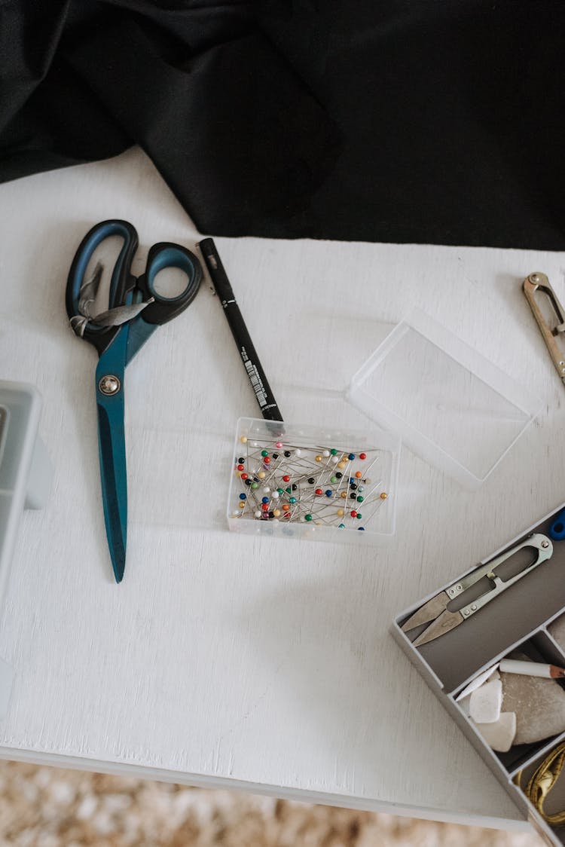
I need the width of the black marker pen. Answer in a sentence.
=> The true width of the black marker pen is 0.010 m.
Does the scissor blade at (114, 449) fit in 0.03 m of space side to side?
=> Yes.
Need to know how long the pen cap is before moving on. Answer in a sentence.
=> The object referred to as the pen cap is roughly 0.045 m long.
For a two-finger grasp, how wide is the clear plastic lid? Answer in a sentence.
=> The real width of the clear plastic lid is roughly 0.078 m.
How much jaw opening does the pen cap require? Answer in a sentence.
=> The pen cap is approximately 0.011 m in width.
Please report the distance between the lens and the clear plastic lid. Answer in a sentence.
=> In camera coordinates, the clear plastic lid has a depth of 0.785 m.
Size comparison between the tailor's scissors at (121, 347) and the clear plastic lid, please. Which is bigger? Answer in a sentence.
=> Between the tailor's scissors at (121, 347) and the clear plastic lid, the one that would be longer end to end is the tailor's scissors.
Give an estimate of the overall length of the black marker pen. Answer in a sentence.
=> The object referred to as the black marker pen is roughly 0.131 m long.
